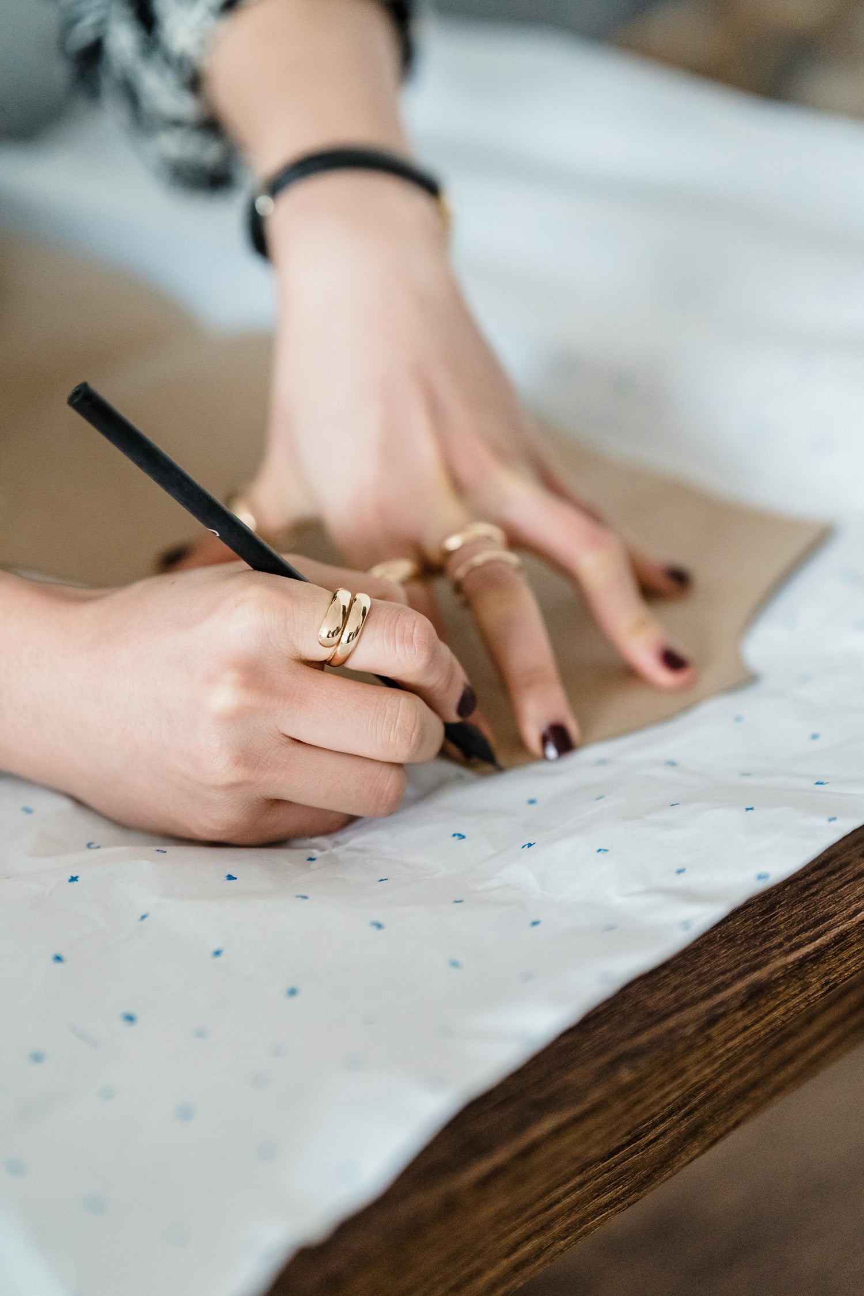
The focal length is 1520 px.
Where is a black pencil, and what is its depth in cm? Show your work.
Position in the image: (227, 526)
Edge pixels: (75, 390), (499, 768)
Size in pixels = √((499 - 75)² + (768 - 390)²) = 568 px
True size ≈ 14.5 cm
Distance from the camera = focal length × true size / size in pixels = 1520 × 14.5 / 568 = 38.8 cm
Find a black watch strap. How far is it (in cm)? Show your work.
Position in the image: (334, 163)
Edge pixels: (252, 200), (428, 171)
Size in pixels = √((428 - 252)² + (200 - 171)²) = 178 px
True size ≈ 6.4 cm
Distance from the camera = focal length × true size / size in pixels = 1520 × 6.4 / 178 = 54.7 cm
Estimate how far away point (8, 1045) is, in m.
0.342
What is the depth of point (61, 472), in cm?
55.7
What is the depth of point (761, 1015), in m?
0.358
